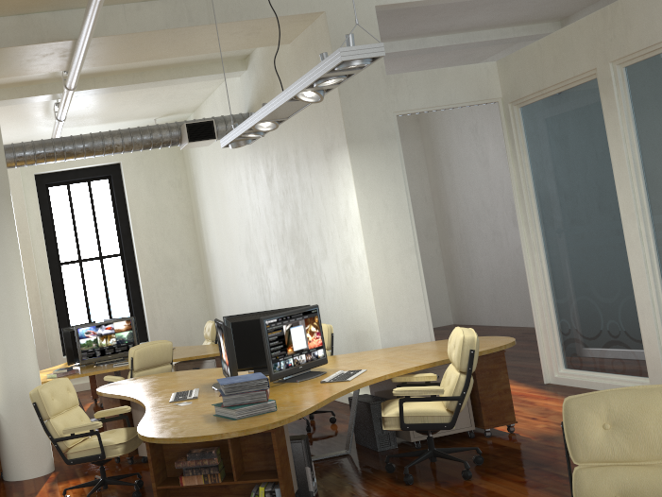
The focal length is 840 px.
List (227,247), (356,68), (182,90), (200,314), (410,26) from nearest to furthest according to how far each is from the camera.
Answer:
(356,68) → (410,26) → (182,90) → (227,247) → (200,314)

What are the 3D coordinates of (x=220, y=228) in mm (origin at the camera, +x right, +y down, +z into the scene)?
(-1772, -335, 13631)

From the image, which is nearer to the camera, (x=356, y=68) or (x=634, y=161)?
(x=356, y=68)

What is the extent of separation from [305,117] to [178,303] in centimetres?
631

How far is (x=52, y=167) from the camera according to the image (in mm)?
14270

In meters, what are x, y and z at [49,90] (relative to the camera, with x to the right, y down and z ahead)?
(-3.53, -2.04, 10.27)

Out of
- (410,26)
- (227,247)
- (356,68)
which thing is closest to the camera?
(356,68)

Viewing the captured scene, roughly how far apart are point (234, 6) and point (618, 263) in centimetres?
433

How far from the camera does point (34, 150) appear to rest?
1024cm

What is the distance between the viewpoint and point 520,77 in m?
9.16

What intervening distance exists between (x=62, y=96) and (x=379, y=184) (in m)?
3.85

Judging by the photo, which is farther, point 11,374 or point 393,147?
point 393,147

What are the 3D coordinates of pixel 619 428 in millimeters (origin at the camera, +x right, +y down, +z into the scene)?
(1041, 672, 3435)

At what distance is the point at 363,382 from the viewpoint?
627cm

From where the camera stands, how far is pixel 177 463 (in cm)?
525

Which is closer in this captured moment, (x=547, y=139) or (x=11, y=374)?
(x=11, y=374)

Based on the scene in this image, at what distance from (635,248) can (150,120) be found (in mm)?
8444

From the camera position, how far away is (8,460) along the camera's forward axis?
25.0 ft

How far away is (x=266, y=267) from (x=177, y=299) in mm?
3765

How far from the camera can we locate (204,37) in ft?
28.7

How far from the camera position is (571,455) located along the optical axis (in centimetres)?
349

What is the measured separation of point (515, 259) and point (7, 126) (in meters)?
8.52

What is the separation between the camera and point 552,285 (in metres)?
9.33
